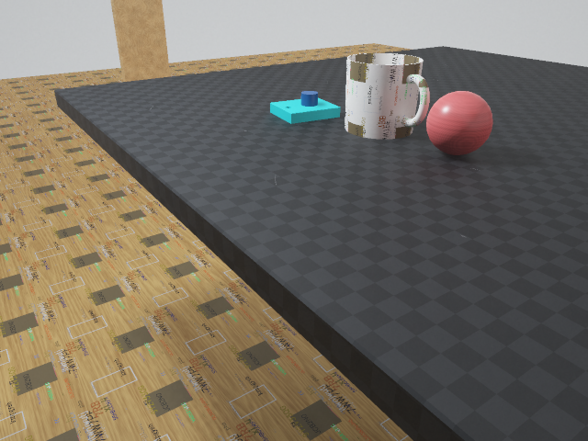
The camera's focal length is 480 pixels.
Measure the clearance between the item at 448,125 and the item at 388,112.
7 mm

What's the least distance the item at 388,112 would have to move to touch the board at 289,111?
28 mm

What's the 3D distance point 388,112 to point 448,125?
89 mm

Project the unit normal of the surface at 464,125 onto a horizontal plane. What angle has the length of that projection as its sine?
78°

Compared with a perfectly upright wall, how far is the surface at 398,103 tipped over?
2°

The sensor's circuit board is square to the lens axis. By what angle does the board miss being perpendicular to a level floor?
27°

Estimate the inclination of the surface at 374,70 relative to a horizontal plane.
89°

